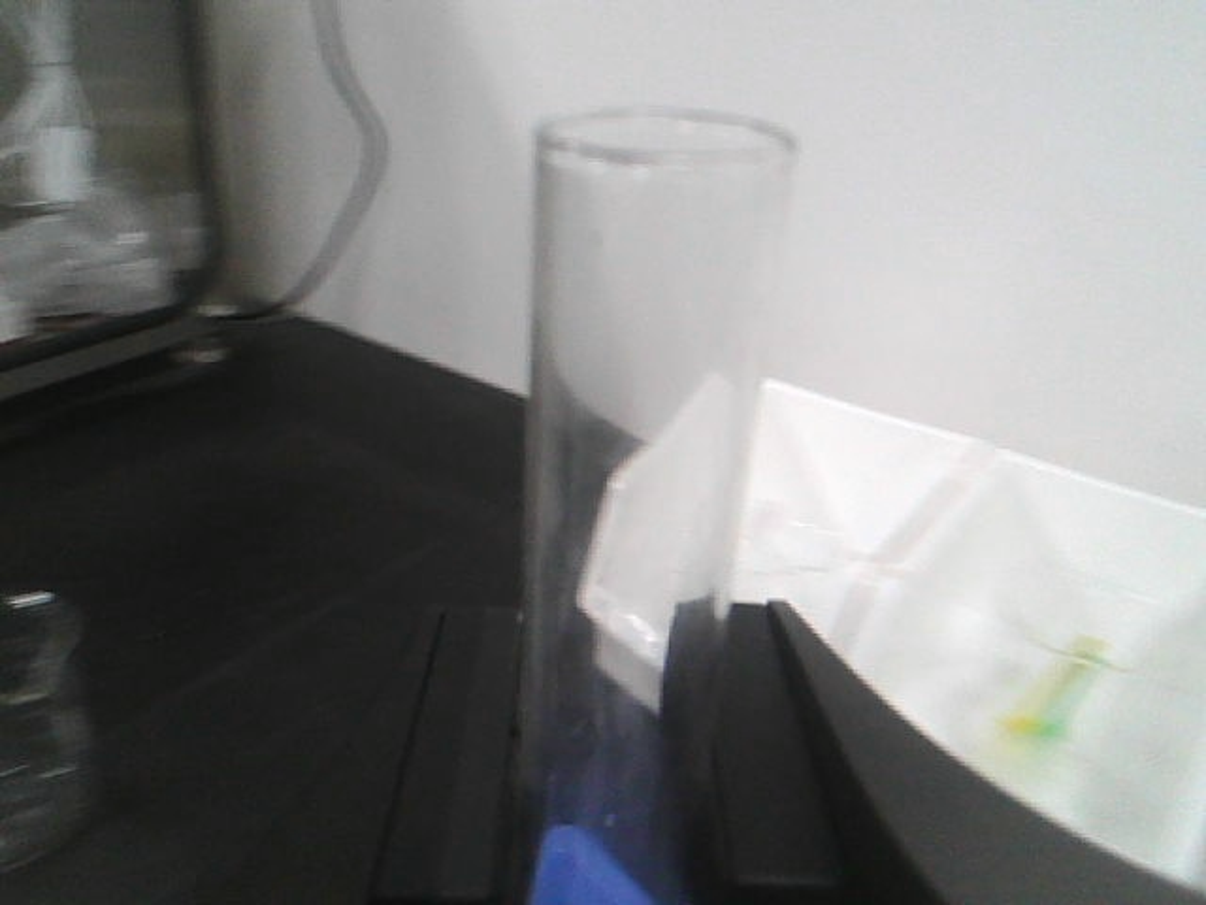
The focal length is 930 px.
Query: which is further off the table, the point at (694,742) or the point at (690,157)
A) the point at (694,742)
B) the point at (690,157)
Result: B) the point at (690,157)
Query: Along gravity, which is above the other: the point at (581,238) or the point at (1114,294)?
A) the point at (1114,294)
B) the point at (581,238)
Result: B) the point at (581,238)
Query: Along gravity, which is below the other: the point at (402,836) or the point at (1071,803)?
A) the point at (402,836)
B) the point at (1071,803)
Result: B) the point at (1071,803)
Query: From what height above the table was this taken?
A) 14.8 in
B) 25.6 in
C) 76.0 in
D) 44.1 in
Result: A) 14.8 in
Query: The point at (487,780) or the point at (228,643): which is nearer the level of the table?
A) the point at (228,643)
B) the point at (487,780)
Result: A) the point at (228,643)
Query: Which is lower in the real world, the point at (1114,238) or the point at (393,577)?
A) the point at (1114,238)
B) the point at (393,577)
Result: B) the point at (393,577)
